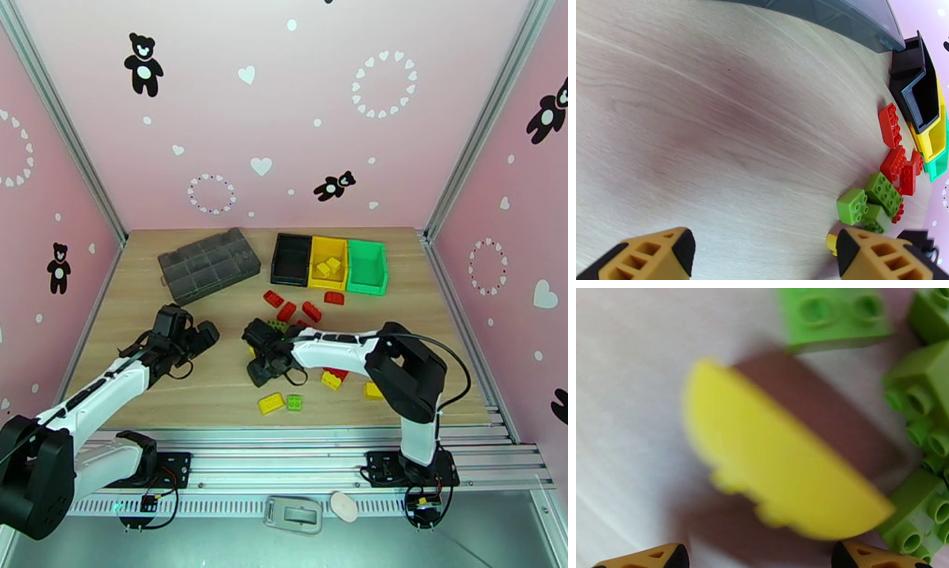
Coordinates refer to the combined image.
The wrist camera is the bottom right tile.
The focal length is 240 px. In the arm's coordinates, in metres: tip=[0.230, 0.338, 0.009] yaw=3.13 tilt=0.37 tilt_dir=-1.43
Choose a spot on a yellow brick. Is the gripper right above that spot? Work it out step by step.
Yellow brick: at (772, 468)
Spot straight below the gripper: (762, 551)
Offset right in the picture ≈ 0.004 m
Offset up in the picture ≈ 0.045 m
Picture right, in the arm's axes = (cos(yaw), sin(yaw)) = (cos(3.13), sin(3.13)) = (-1.000, 0.012)
Picture up, in the arm's axes = (-sin(yaw), cos(yaw)) = (-0.012, -1.000)
Move = offset right × picture right + offset up × picture up = 0.004 × (-1.000, 0.012) + 0.045 × (-0.012, -1.000) = (-0.005, -0.045) m
Target = tip + move = (0.230, 0.338) + (-0.005, -0.045) = (0.225, 0.293) m
Distance to move = √((-0.005)² + (-0.045)²) = 0.045 m
Lined up (within 0.02 m)? 0.045 ≥ 0.02, so no
